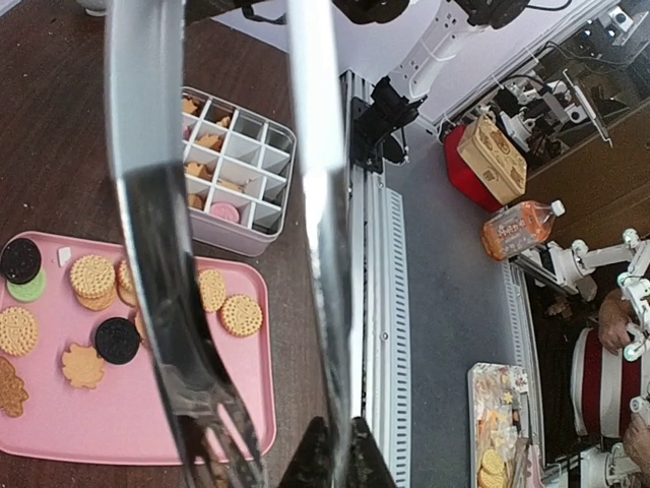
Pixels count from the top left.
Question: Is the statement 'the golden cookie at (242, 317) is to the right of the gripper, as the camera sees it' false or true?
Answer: false

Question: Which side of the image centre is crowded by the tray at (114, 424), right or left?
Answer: left

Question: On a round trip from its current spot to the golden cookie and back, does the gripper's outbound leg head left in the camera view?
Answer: yes

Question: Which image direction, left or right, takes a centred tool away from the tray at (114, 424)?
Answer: right

